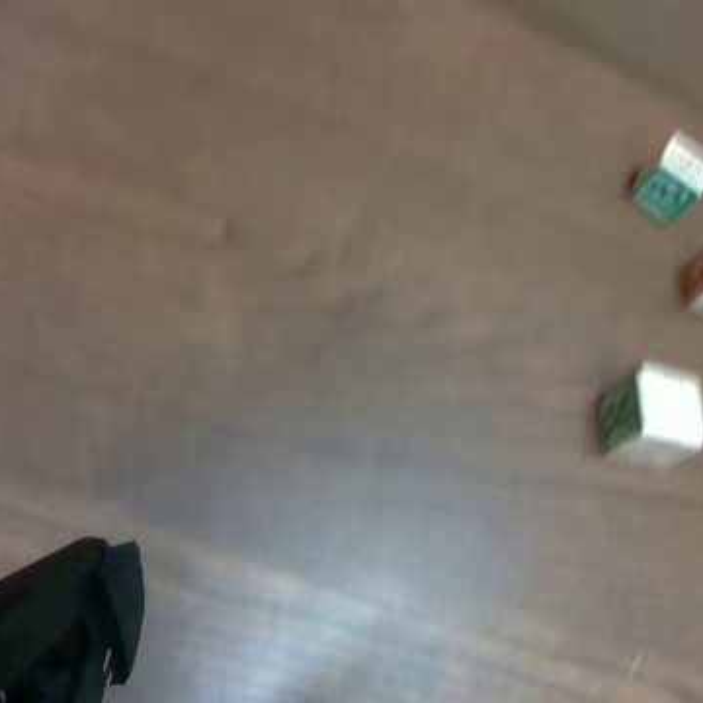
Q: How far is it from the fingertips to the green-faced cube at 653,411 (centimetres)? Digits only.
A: 19.0
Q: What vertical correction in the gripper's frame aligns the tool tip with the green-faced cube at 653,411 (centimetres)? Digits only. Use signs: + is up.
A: -6.4
